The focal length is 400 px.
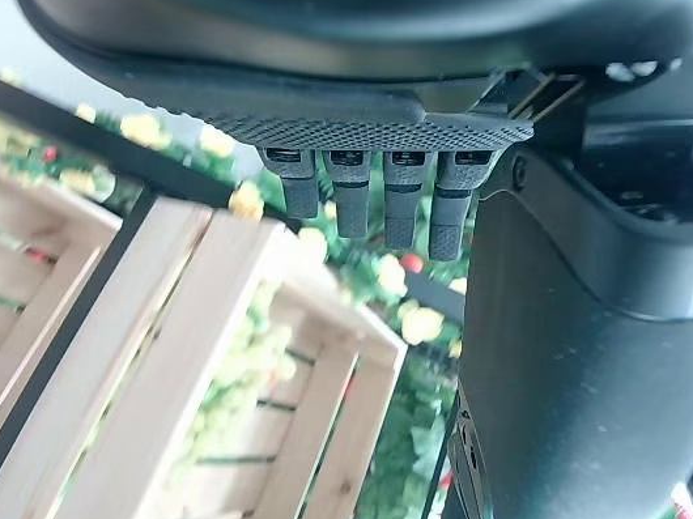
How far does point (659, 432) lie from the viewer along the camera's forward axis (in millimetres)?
58

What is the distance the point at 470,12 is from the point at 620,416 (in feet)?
0.198

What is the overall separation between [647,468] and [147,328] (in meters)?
0.311

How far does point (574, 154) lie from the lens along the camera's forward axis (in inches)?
2.15

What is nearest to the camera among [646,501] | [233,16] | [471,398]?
[233,16]

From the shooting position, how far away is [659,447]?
60 mm

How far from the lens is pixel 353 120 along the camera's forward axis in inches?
2.36

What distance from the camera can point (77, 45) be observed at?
5.4 centimetres

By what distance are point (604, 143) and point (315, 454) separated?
696 millimetres

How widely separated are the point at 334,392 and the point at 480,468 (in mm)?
625

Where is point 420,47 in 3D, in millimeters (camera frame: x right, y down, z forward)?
(9, -25, 46)

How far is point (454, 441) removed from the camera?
111mm

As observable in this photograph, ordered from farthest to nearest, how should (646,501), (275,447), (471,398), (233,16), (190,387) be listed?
(275,447), (190,387), (471,398), (646,501), (233,16)

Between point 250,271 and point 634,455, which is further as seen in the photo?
point 250,271

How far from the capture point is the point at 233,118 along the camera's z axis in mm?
65

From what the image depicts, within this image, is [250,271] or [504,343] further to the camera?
[250,271]

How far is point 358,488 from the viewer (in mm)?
624

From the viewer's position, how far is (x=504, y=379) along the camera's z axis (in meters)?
0.076

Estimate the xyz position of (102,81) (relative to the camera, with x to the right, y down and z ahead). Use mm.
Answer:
(-33, -25, 58)

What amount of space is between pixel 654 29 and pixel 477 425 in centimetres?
8.1

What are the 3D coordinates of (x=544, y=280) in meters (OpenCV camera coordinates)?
(0.031, 0.003, 0.060)

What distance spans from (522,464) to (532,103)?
0.065 meters
